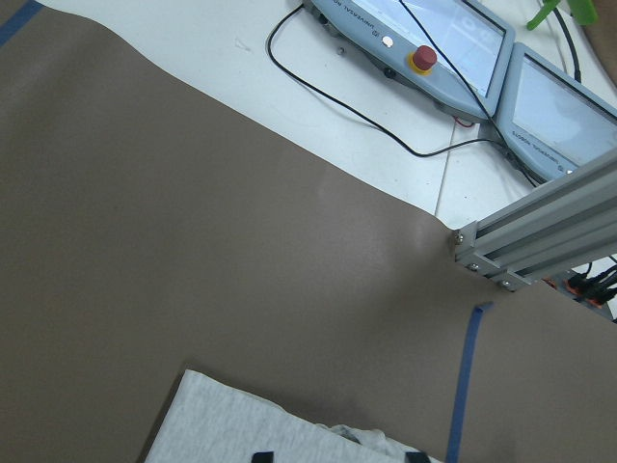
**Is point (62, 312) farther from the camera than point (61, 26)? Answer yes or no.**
no

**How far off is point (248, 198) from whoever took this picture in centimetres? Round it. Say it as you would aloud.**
thirty-three centimetres

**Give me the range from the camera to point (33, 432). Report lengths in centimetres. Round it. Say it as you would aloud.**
twenty-three centimetres

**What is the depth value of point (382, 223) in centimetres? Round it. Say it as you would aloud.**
thirty-seven centimetres

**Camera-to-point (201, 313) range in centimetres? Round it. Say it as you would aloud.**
twenty-eight centimetres

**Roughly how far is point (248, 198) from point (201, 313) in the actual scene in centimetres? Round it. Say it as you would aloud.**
nine centimetres

